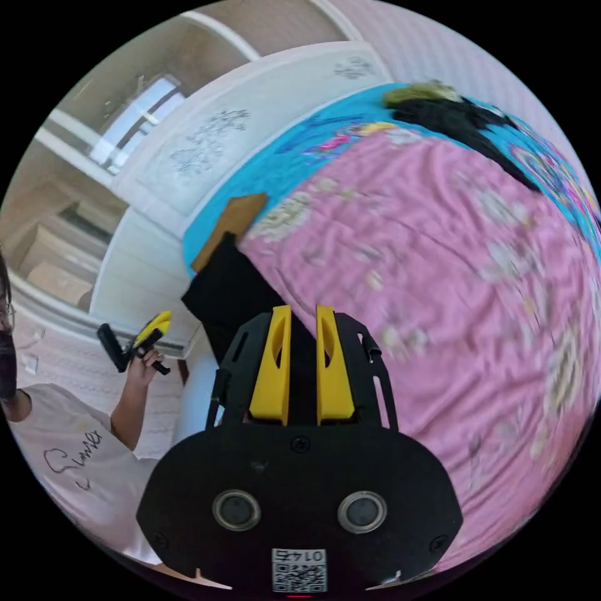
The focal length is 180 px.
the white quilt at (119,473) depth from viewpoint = Not in the image
